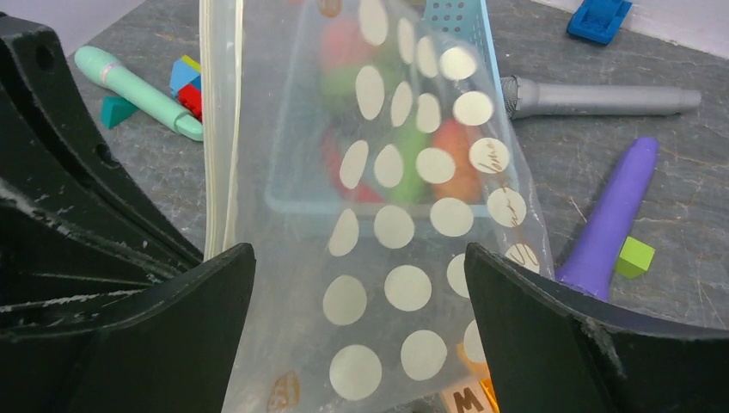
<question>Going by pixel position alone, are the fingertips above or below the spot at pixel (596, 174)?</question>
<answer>below</answer>
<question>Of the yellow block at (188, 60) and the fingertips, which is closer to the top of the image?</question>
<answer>the yellow block at (188, 60)</answer>
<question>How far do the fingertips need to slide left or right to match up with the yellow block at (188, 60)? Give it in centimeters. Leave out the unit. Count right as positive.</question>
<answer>-22.4</answer>
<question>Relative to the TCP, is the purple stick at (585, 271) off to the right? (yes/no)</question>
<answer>yes</answer>
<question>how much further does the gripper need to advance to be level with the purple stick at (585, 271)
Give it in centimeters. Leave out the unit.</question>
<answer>7.1</answer>
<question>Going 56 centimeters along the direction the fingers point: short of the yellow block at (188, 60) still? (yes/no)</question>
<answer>no</answer>
